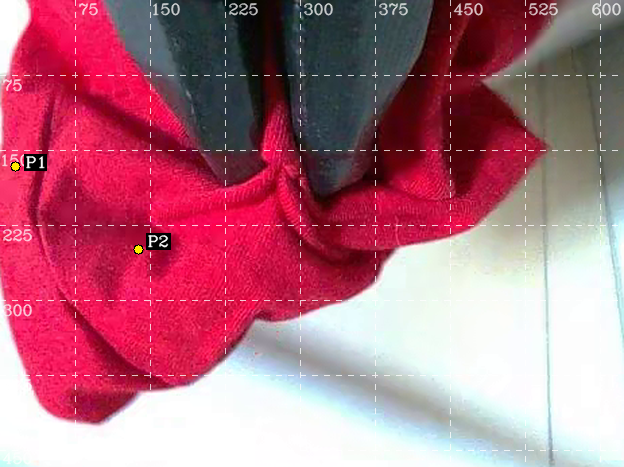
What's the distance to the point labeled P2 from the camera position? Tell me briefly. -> Estimated at 10.5cm.
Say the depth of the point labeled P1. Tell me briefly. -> Its depth is about 11.2cm.
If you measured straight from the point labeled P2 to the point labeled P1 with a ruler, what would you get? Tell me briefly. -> Roughly 3.2cm in a straight line.
